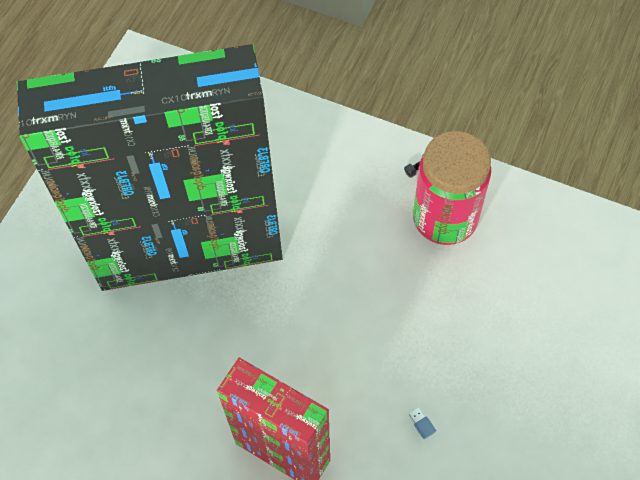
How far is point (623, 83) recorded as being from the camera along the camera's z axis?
7.186 feet

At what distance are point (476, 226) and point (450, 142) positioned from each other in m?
0.13

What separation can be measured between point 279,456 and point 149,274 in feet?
0.85

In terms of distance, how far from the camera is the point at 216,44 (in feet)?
7.41

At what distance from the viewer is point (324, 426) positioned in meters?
0.86

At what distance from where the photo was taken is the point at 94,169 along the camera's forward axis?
0.86 metres

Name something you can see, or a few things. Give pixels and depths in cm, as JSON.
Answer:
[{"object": "box", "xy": [157, 164], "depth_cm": 87.3}, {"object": "jar", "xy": [451, 187], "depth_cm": 98.3}]

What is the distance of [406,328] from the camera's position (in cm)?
105.2

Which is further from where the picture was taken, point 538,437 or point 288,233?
point 288,233

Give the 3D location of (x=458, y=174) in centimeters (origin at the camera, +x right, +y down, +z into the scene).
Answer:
(13.9, -6.6, 98.8)

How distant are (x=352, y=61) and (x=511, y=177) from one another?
115.6cm

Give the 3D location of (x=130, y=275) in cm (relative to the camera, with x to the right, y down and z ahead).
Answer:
(-20.3, 3.8, 105.6)

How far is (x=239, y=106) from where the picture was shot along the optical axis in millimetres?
818

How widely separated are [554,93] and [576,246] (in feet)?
3.81

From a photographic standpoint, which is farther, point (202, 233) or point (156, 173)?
point (202, 233)

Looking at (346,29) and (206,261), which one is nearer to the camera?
(206,261)

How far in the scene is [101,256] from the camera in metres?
1.01

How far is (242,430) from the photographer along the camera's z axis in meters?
0.92
